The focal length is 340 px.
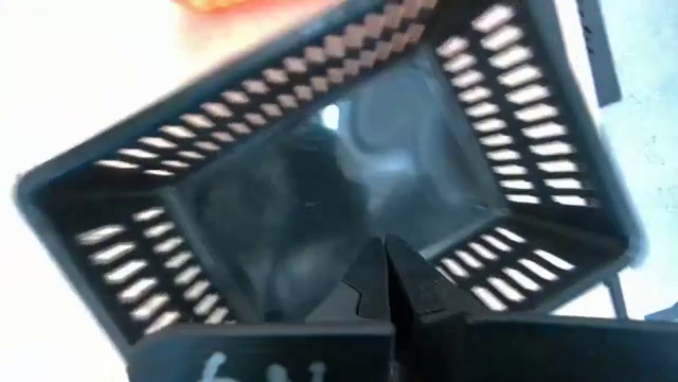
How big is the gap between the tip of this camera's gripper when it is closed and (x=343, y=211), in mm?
88

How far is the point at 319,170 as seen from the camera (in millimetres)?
191

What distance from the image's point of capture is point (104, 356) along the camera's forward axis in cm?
19.3

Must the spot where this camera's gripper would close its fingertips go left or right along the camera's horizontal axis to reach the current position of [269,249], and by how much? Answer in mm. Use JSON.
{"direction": "left", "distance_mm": 53}

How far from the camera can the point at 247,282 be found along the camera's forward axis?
196 mm

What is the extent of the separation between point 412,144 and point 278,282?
0.360ft

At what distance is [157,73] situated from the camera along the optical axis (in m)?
0.178

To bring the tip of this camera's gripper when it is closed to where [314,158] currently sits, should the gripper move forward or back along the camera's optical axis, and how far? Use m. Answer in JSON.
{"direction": "forward", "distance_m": 0.080}

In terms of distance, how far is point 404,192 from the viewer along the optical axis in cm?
19.4

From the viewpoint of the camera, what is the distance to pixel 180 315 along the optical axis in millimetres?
155

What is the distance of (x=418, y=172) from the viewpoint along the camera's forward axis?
194 millimetres

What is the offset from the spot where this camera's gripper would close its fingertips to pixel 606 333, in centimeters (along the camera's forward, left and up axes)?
(-7.4, -1.7, 0.4)

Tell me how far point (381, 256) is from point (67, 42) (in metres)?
0.198

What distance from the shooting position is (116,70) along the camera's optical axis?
177 millimetres

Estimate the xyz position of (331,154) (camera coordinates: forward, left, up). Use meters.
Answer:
(0.190, 0.007, 0.022)

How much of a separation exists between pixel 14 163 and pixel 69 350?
0.106m

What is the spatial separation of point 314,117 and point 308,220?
0.057 m

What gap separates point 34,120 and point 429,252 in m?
0.224

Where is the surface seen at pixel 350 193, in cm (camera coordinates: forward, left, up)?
(19.5, -0.4, 0.0)

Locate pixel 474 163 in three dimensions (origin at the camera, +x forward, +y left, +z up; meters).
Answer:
(0.195, -0.075, 0.017)

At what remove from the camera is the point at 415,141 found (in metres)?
0.192

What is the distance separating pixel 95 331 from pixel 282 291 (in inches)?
4.21
